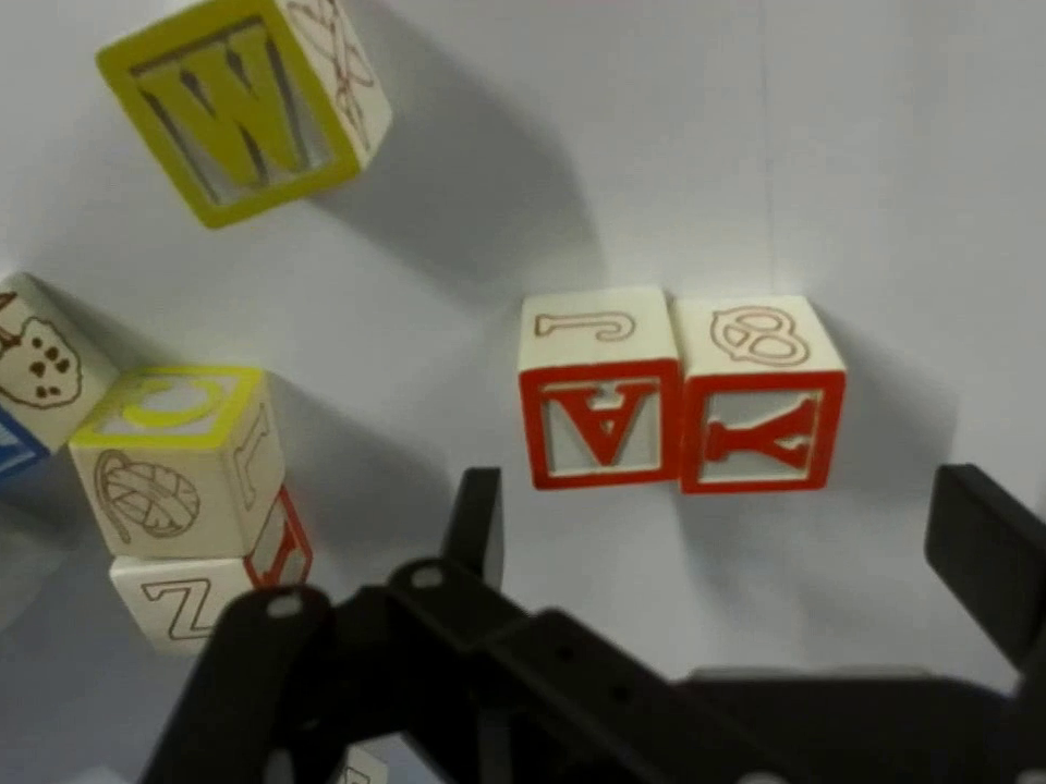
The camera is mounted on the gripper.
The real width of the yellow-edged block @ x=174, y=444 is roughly 0.04 metres.
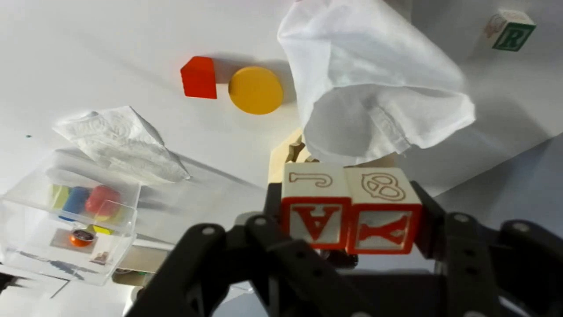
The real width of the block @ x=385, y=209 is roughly 0.03 metres.
